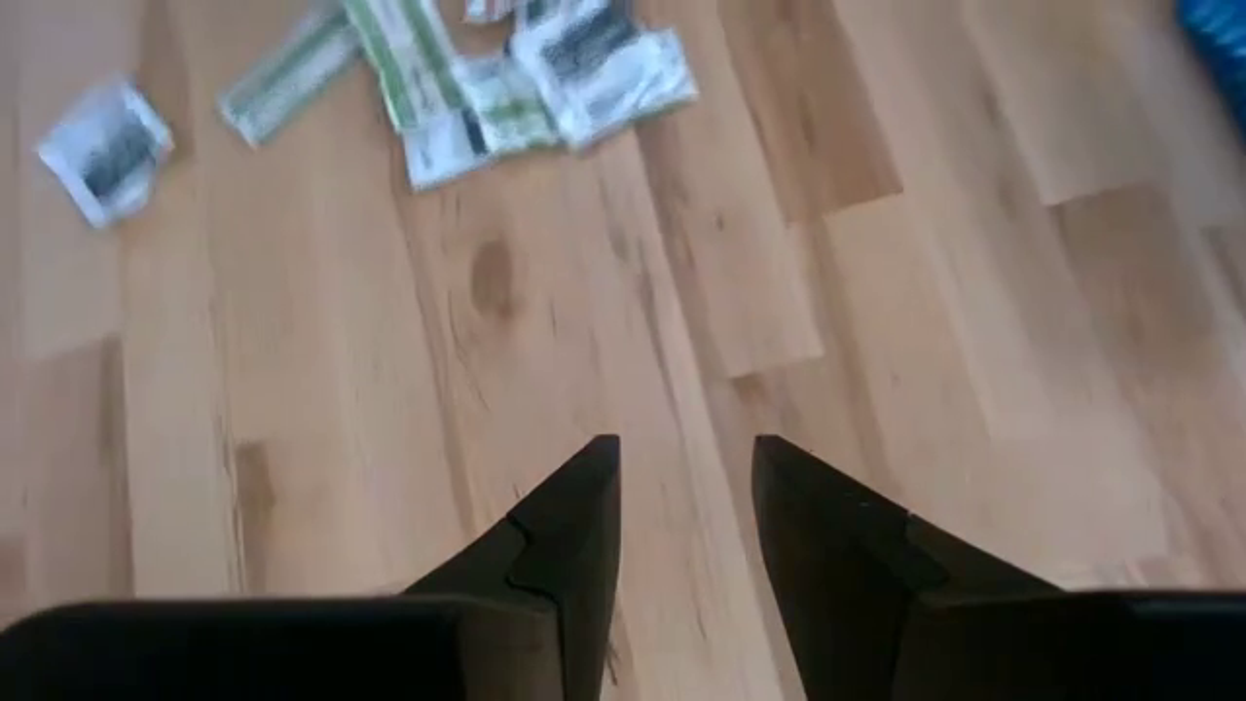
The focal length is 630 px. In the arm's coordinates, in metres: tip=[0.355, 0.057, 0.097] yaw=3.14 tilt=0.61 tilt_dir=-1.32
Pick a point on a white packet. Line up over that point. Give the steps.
White packet: at (106, 148)
Spot straight below the gripper: (721, 475)
Offset right in the picture: about -0.258 m
Offset up in the picture: about 0.139 m
Picture right, in the arm's axes = (cos(yaw), sin(yaw)) = (cos(3.14), sin(3.14)) = (-1.000, 0.002)
Picture up, in the arm's axes = (-sin(yaw), cos(yaw)) = (-0.002, -1.000)
Move = offset right * picture right + offset up * picture up = -0.258 * (-1.000, 0.002) + 0.139 * (-0.002, -1.000) = (0.258, -0.140) m
Target = tip + move = (0.355, 0.057) + (0.258, -0.140) = (0.613, -0.083) m
Length of the move = sqrt(0.258^2 + (-0.140)^2) = 0.294 m
Already lined up (within 0.02 m)? 0.294 >= 0.02, so no
